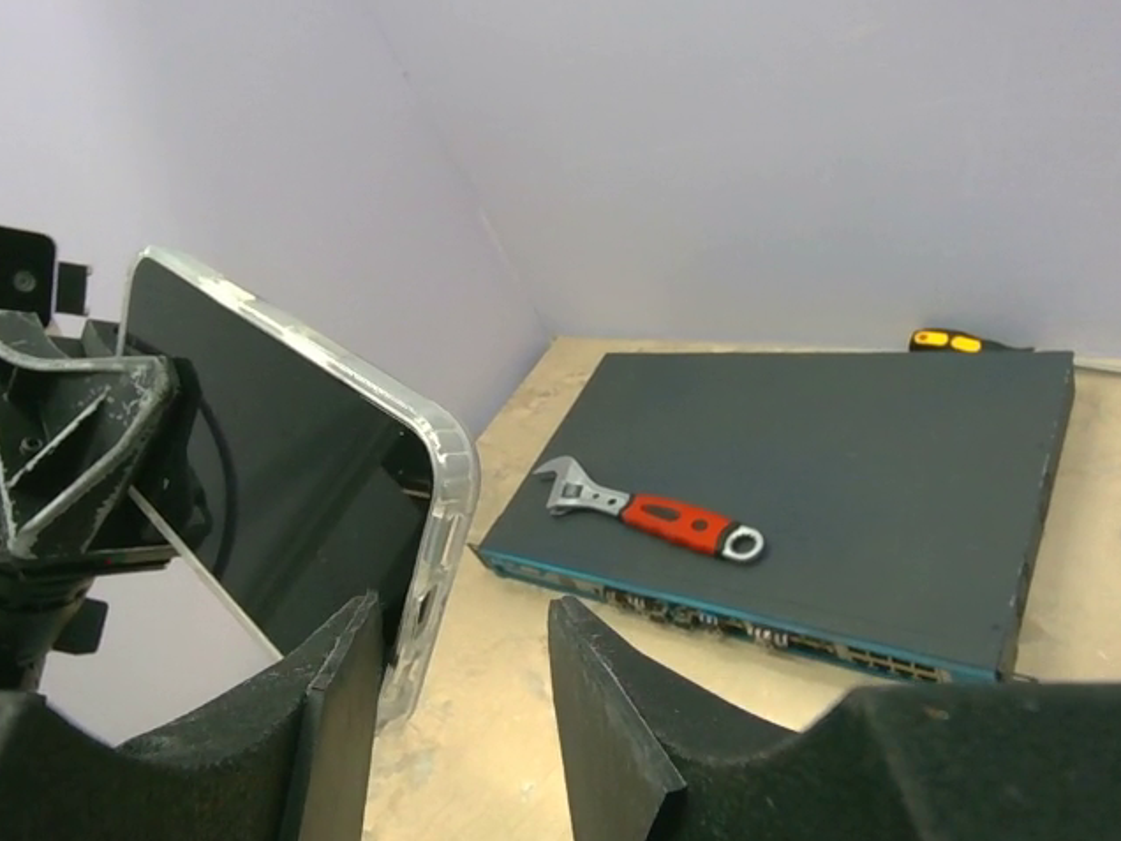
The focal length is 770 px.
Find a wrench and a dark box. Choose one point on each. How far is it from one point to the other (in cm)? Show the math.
Wrench: pixel (684, 524), depth ≈ 64.0 cm
Dark box: pixel (876, 453), depth ≈ 60.9 cm
Difference across the image ≈ 15.8 cm
Depth difference = 64.0 - 60.9 = 3.1 cm
Straight-line distance = √(difference across the image² + depth difference²) = √(15.8² + 3.1²) = 16.1 cm
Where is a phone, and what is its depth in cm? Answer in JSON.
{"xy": [311, 494], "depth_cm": 16.7}
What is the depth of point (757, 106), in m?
0.649
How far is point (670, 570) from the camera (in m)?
0.630
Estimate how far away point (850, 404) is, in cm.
65.7
